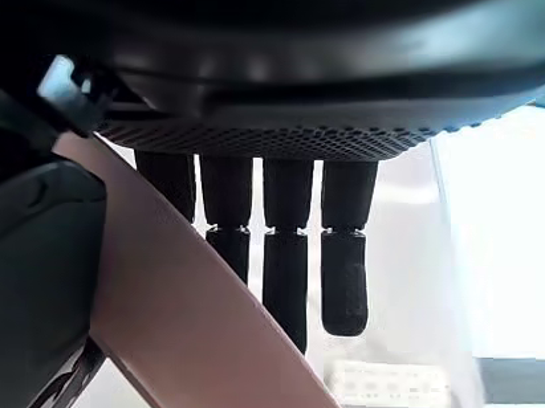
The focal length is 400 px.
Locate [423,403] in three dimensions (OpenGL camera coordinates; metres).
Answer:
(0.261, -0.344, -0.674)

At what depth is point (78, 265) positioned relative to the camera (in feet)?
0.23

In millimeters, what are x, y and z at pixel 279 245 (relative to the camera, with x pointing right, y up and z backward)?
(2, -15, -142)

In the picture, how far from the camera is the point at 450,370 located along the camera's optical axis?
2.353ft

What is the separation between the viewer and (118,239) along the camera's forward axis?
0.08 meters

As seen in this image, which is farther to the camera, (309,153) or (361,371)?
(361,371)

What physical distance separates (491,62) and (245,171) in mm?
80

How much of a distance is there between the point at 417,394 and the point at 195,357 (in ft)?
2.31

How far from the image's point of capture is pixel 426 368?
68.5 centimetres

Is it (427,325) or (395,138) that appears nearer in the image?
(395,138)

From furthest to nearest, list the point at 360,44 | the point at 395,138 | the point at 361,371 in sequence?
the point at 361,371 > the point at 395,138 > the point at 360,44

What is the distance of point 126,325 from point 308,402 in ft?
0.14

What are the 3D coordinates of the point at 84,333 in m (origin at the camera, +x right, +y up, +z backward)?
(-0.037, -0.025, -0.078)

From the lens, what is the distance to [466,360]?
731 millimetres

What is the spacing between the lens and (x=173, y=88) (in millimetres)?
57

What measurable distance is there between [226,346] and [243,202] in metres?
0.06

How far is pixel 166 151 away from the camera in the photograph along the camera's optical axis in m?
0.09

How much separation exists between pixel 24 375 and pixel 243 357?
3.8 centimetres

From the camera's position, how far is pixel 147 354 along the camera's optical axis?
0.08 meters

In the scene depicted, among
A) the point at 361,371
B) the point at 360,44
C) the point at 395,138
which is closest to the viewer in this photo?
the point at 360,44

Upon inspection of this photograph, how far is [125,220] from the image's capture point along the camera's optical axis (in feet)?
0.26

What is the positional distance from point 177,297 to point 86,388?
1.999 feet
